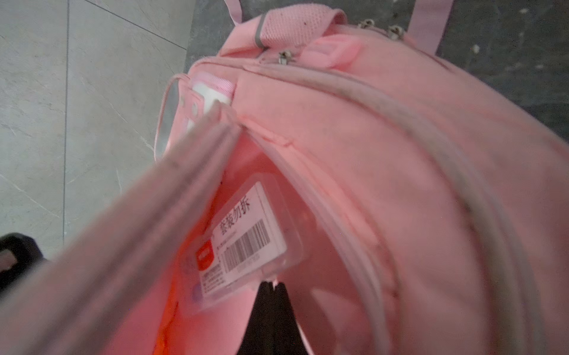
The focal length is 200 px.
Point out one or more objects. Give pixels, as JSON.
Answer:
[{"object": "clear plastic box", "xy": [246, 243]}]

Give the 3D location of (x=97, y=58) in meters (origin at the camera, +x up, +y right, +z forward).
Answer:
(0.226, -0.357, 0.406)

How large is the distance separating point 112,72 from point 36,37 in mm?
107

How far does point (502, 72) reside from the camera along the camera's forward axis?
139mm

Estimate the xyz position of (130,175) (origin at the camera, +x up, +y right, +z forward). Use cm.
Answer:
(0.4, -38.6, 54.2)

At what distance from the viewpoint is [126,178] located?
21.18 inches

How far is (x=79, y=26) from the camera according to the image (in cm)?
37.2

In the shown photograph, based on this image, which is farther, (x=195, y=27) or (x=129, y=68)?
(x=129, y=68)

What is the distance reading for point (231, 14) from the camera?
1.058 feet

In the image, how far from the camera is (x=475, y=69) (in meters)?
0.148

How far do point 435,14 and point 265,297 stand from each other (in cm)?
22.9

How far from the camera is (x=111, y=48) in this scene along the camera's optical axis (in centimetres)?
41.3

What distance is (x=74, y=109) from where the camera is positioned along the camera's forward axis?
414mm

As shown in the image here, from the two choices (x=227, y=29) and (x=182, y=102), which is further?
(x=227, y=29)

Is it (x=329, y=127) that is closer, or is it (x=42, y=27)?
(x=329, y=127)

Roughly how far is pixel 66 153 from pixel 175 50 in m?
0.325

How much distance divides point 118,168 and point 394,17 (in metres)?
0.619

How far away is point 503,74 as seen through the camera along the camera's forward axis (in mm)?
139
